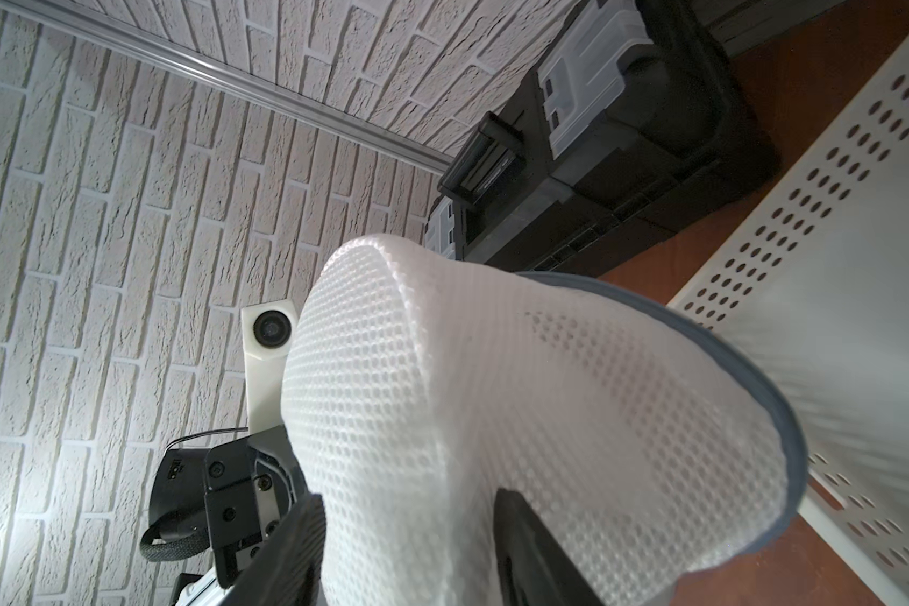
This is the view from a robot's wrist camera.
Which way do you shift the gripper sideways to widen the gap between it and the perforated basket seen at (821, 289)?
Left.

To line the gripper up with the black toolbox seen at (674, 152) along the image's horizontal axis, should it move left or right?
Right.

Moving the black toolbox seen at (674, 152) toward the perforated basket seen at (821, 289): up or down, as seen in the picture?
Down.

